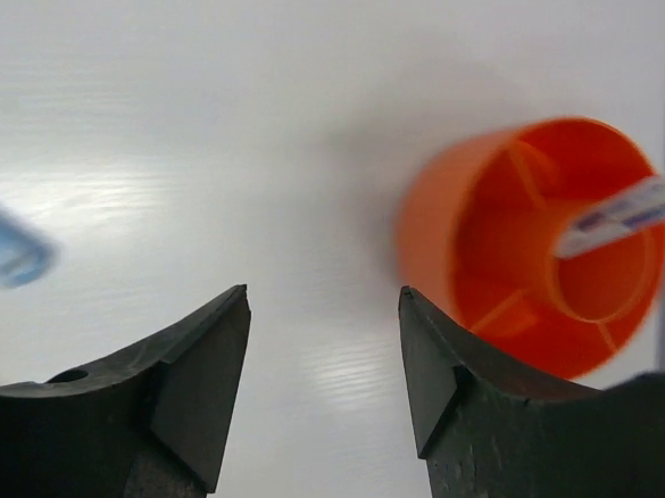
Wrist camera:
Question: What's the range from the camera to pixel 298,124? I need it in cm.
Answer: 29.1 centimetres.

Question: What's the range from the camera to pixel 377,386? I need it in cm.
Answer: 33.0 centimetres.

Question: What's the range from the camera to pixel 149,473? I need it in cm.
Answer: 7.6 centimetres.

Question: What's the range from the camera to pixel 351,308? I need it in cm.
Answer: 31.7 centimetres.

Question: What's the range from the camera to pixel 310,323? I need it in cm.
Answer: 31.1 centimetres.

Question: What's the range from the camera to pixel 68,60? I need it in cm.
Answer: 25.5 centimetres.

